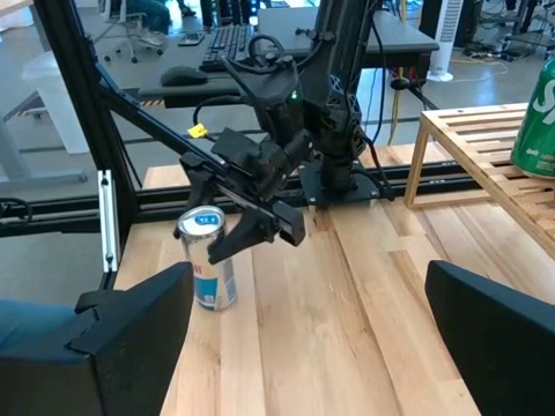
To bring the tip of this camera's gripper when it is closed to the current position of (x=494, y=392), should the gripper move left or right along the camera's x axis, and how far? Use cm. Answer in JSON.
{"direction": "right", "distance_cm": 3.5}

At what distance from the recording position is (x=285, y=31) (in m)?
1.044

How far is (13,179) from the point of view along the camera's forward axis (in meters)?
2.179

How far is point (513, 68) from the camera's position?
11.527 feet

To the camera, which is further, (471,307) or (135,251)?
(135,251)

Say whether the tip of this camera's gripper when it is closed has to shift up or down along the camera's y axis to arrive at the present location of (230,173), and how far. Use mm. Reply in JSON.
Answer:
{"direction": "up", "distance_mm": 60}

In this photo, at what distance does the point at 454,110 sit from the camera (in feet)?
1.797

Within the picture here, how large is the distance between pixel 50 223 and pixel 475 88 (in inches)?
135.85

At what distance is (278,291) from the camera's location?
502 mm

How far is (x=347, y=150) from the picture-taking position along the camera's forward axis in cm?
59.6

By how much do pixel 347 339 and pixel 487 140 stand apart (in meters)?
0.305

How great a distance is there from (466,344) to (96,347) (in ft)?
0.260

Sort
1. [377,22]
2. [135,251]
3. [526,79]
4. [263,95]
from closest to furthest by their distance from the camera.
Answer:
1. [263,95]
2. [135,251]
3. [377,22]
4. [526,79]

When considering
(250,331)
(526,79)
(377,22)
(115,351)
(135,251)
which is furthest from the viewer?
(526,79)

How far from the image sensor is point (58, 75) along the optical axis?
2201 millimetres

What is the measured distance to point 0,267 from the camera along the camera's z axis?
158.2 cm

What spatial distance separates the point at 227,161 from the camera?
429 mm

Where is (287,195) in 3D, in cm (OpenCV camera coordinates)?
(1.7, -2.1, 64.9)

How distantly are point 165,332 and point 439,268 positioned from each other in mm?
72

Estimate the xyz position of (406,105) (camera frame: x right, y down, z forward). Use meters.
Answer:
(1.024, -0.811, 2.957)

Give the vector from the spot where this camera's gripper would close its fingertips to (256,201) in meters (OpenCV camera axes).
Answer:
(-0.036, -0.027, 0.327)

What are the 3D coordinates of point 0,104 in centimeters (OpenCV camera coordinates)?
(-232.1, -86.8, 311.4)

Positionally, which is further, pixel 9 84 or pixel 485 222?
pixel 9 84

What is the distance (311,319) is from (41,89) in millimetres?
2467

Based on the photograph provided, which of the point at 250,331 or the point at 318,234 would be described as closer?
the point at 250,331

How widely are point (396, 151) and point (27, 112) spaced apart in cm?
327.5

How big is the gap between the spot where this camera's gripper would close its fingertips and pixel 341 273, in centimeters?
42.9
